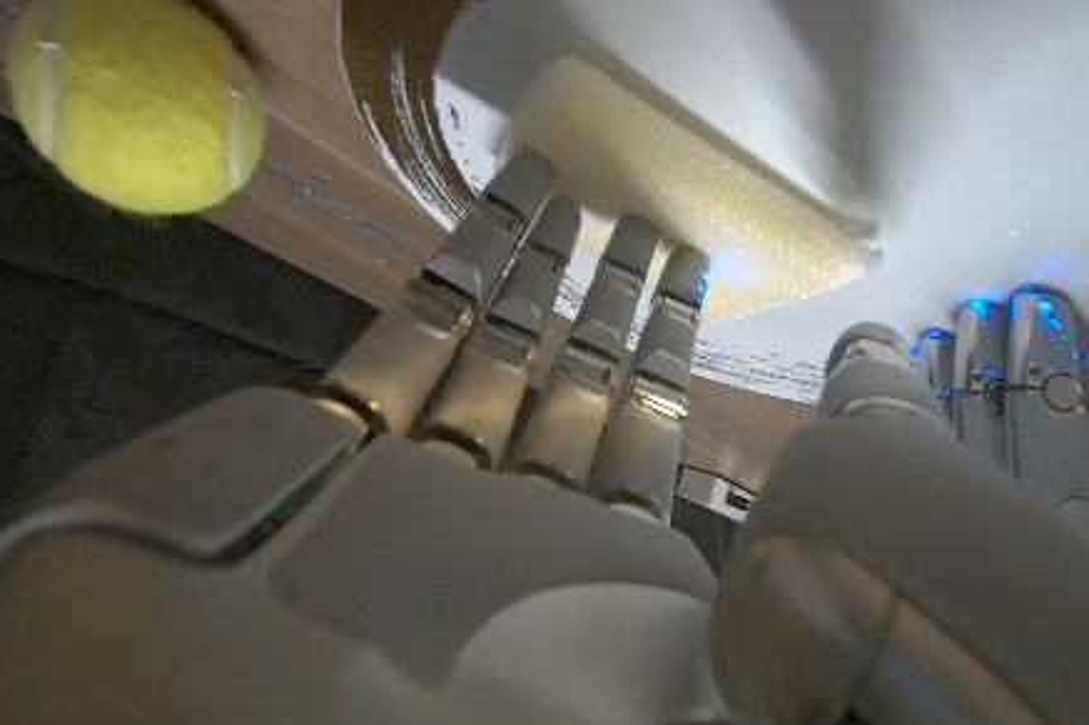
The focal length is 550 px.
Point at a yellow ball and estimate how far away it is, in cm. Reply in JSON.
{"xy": [135, 90], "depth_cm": 15.3}
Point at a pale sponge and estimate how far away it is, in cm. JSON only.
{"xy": [634, 163], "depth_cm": 13.1}
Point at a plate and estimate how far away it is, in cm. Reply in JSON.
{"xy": [1072, 78], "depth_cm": 8.9}
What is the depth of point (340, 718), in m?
0.05
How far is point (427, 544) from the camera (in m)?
0.06
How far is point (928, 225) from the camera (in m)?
0.13
